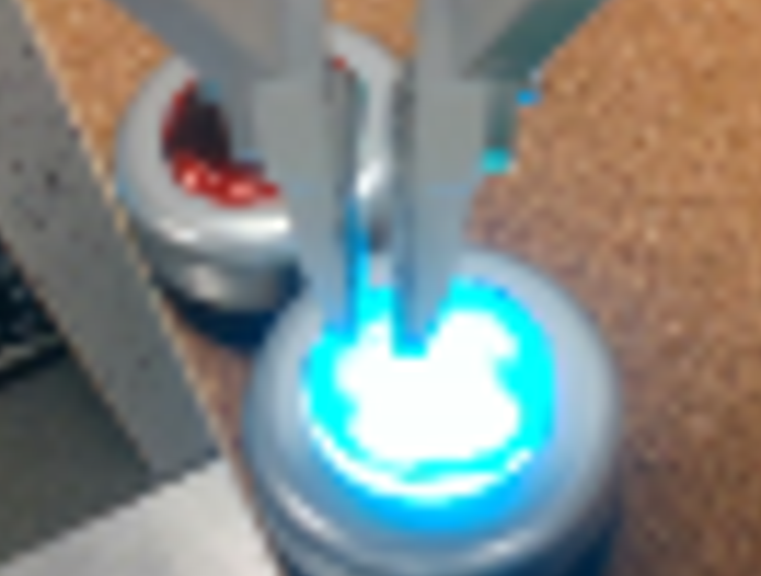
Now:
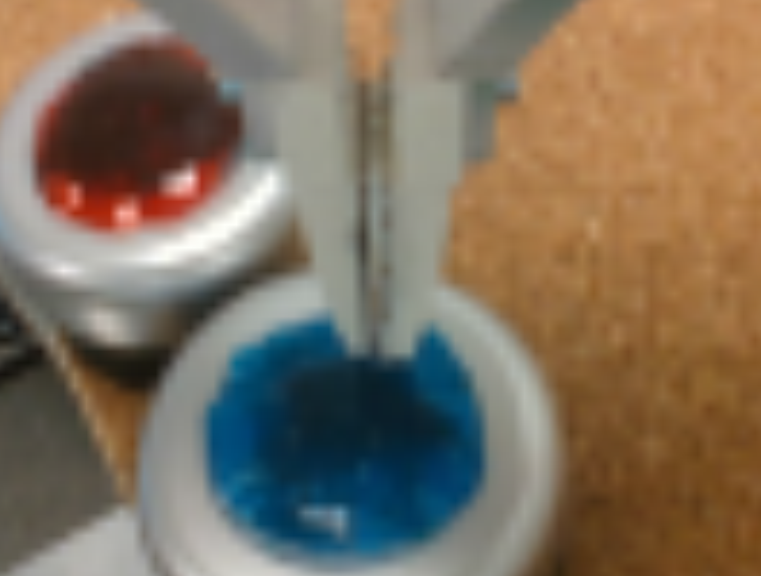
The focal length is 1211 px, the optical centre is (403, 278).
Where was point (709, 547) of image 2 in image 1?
[745, 514]
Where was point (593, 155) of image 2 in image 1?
[654, 166]
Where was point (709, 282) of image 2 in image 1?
[755, 284]
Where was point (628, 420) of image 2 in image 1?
[677, 401]
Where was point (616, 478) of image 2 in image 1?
[664, 450]
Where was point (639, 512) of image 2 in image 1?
[684, 481]
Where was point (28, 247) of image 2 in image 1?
[157, 213]
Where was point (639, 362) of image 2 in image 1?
[689, 351]
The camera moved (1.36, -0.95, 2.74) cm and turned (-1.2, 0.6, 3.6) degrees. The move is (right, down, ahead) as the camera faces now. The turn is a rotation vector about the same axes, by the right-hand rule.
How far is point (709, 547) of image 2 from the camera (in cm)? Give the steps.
In image 1: (745, 514)
Lens distortion: small
Without the rotation = (745, 514) rotated by (1.2, -0.6, -3.6) degrees = (743, 466)
Parallax in y = 466 - 547 = -81 px
Pixels from centre = 466 - 278 = 188 px
Depth = (focal length * move down - pixels from centre * move ahead) / parallax = (1211 * (-0.95) - 188 * 2.74) / (-81) = (-1150.45 - 515.12) / (-81) = -1665.57 / (-81) = 20.6 cm
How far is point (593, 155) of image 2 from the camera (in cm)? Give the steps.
In image 1: (654, 166)
Lens distortion: small
Without the rotation = (654, 166) rotated by (1.2, -0.6, -3.6) degrees = (633, 125)
Parallax in x = 633 - 593 = 40 px
Pixels from centre = 633 - 403 = 230 px
Depth = (focal length * move right - pixels from centre * move ahead) / parallax = (1211 * 1.36 - 230 * 2.74) / 40 = (1646.96 - 630.2) / 40 = 1016.76 / 40 = 25.4 cm
